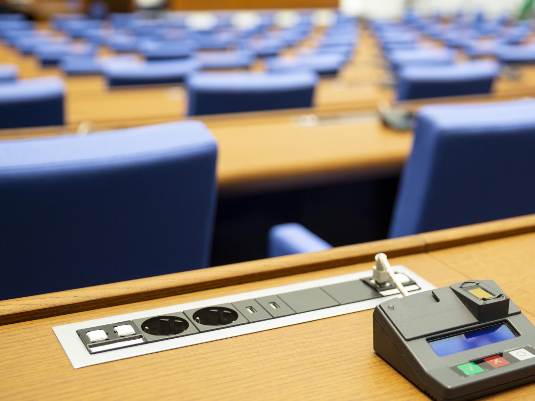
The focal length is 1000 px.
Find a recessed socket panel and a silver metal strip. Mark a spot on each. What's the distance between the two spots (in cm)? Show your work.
Recessed socket panel: at (222, 318), depth ≈ 88.7 cm
Silver metal strip: at (214, 335), depth ≈ 86.1 cm
Offset across the image ≈ 1.3 cm
Depth offset = 88.7 − 86.1 = 2.6 cm
Straight-line distance = √(offset across the image² + depth offset²) = √(1.3² + 2.6²) = 2.9 cm
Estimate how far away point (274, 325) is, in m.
0.878
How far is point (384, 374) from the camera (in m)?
0.813
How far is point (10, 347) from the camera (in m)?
0.824
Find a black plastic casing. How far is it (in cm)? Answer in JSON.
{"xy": [454, 319], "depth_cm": 82.9}
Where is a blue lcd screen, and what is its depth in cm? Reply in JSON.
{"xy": [472, 339], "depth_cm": 83.0}
